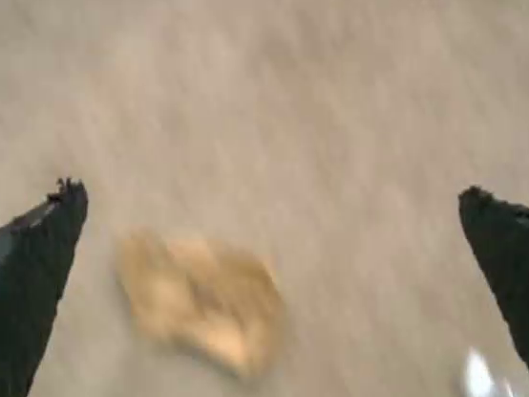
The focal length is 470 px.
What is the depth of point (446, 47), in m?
0.882
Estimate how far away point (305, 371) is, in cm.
49.6
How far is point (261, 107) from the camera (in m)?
0.710
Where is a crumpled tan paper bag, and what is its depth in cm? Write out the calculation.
Location: (199, 310)
Opposite edges: (115, 261), (283, 328)
Apparent size = sqrt((283 - 115)^2 + (328 - 261)^2) = 181 px
True size ≈ 19.8 cm
Distance = focal length * true size / apparent size = 470 * 19.8 / 181 = 51.4 cm
